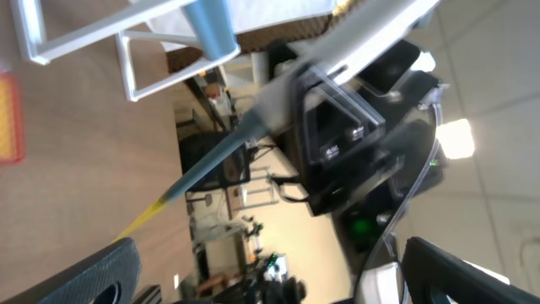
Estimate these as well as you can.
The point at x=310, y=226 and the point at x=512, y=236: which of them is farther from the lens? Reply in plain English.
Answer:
My answer is the point at x=310, y=226.
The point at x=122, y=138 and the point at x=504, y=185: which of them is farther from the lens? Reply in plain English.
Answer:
My answer is the point at x=504, y=185.
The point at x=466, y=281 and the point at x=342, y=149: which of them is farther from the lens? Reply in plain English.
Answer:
My answer is the point at x=342, y=149.
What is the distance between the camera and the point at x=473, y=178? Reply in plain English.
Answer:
Maybe 2.63 metres.
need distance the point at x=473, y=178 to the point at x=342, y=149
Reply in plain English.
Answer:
Roughly 3.16 metres.
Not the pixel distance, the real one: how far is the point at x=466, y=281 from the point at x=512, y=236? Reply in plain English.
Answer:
roughly 3.22 metres
